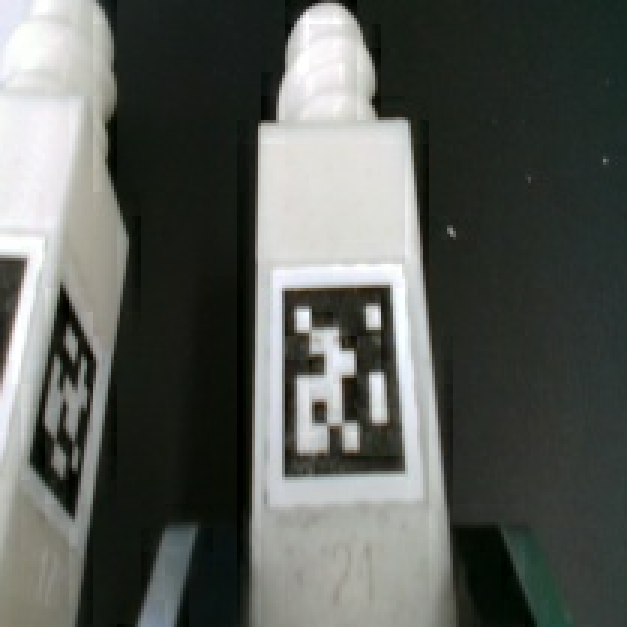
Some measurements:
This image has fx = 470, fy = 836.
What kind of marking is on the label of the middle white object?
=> a black and white square-grid marker
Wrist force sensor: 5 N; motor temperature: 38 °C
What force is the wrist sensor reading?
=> 5 N
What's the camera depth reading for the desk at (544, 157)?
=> 134 millimeters
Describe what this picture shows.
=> Two pale pieces with ridged, rounded tips and black and white coded labels are seen over a dark surface with a few small white specks.
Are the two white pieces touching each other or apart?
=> apart, with a gap between them
